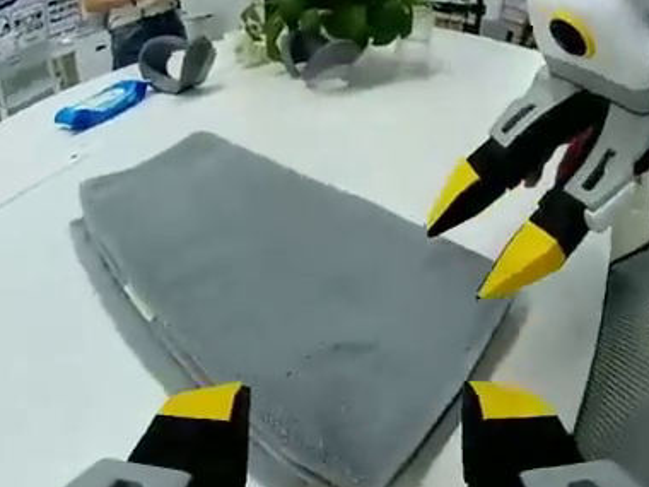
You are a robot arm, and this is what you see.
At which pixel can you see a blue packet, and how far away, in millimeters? 101,103, 515 mm
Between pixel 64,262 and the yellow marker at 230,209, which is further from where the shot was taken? not visible
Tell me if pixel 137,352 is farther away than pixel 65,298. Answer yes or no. no
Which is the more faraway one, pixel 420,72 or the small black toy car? no small black toy car in this image
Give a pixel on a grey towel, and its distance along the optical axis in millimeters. 284,289, 219 mm
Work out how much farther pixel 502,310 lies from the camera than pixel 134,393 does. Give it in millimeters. about 33 mm
